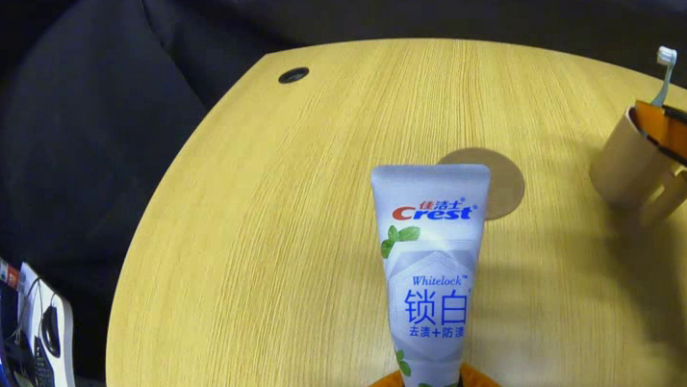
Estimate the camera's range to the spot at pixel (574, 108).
The depth is 30.6 cm.
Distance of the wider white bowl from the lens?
I don't see the wider white bowl anywhere in the frame.
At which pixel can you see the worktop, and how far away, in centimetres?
(254, 280), 25.2 cm
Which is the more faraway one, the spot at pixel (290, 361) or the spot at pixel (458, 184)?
I think the spot at pixel (290, 361).
